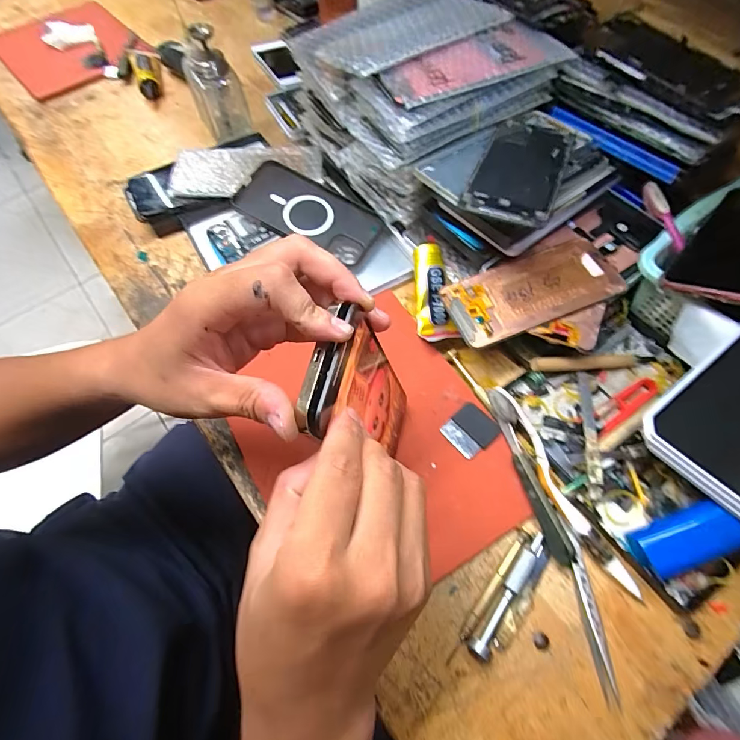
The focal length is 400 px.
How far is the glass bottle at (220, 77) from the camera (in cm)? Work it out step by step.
Edge pixels: (190, 24), (236, 140)
Real size across the line of sight ≈ 15.9 cm
Size in the image = sqrt((236 - 190)^2 + (140 - 24)^2) = 125 px
Depth = focal length * real size / size in the image = 400 * 15.9 / 125 = 50.9 cm
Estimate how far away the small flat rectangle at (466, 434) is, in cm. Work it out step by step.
Edge pixels: (453, 413), (487, 447)
Real size across the line of sight ≈ 4.2 cm
Size in the image = sqrt((487 - 453)^2 + (447 - 413)^2) = 48 px
Depth = focal length * real size / size in the image = 400 * 4.2 / 48 = 35.0 cm
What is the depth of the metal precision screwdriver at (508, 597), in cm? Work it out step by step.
Edge pixels: (544, 538), (475, 659)
Real size across the line of sight ≈ 10.1 cm
Size in the image = sqrt((544 - 475)^2 + (659 - 538)^2) = 139 px
Depth = focal length * real size / size in the image = 400 * 10.1 / 139 = 29.1 cm
